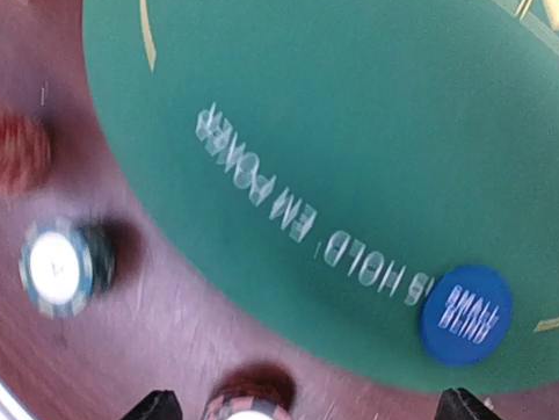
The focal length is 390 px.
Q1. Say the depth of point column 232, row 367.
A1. 175 mm

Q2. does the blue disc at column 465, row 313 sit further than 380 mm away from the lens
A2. no

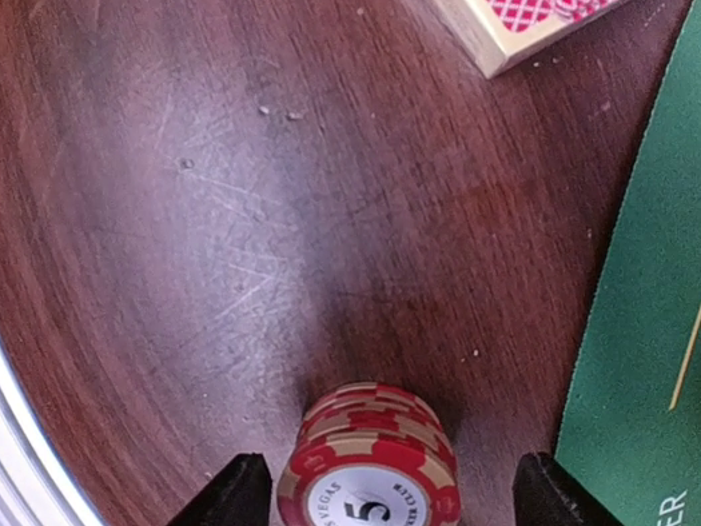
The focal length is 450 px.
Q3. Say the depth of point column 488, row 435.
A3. 114 mm

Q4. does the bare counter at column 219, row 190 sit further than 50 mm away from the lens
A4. yes

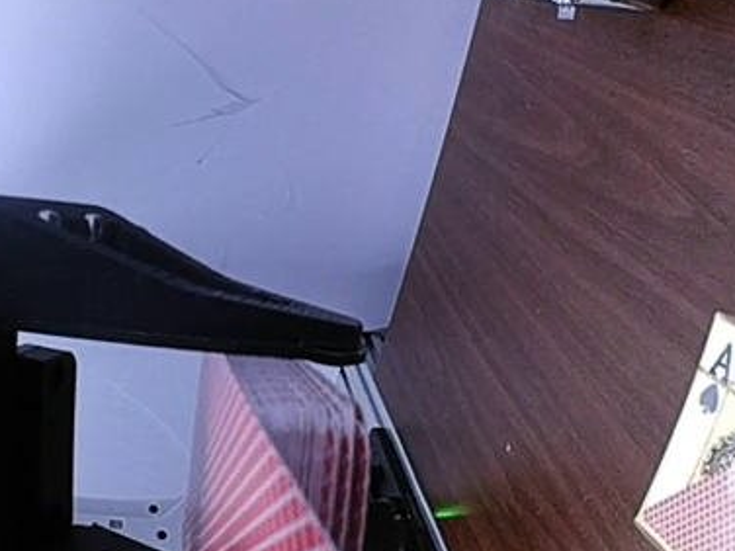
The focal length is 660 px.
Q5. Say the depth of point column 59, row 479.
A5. 158 mm

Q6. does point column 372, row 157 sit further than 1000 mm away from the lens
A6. no

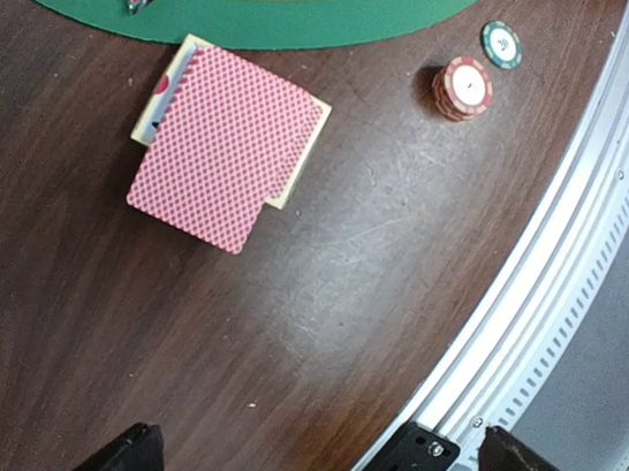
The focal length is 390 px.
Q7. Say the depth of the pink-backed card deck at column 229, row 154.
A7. 183 mm

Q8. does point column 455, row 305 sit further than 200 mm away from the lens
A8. yes

